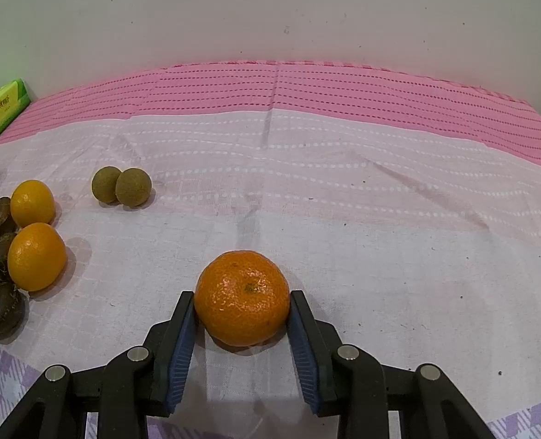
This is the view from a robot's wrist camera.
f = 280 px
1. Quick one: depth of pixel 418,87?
Maybe 297 mm.
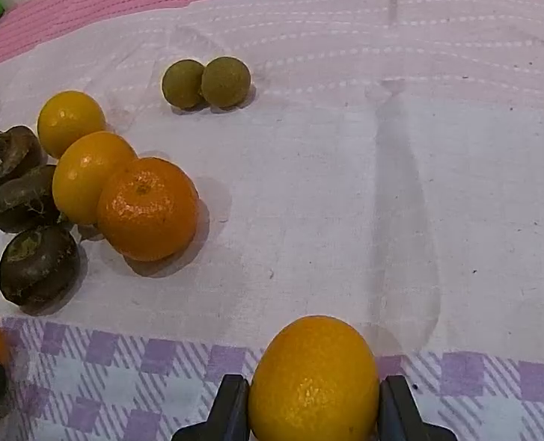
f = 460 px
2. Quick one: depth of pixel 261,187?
Maybe 184 mm.
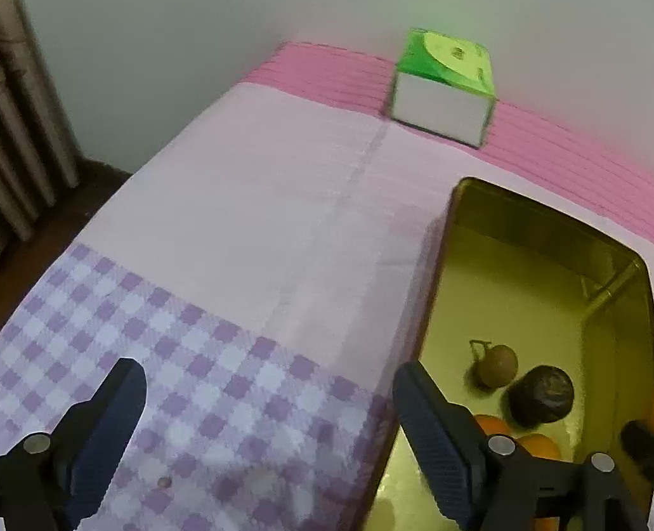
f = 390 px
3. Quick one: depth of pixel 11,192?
Maybe 727 mm.
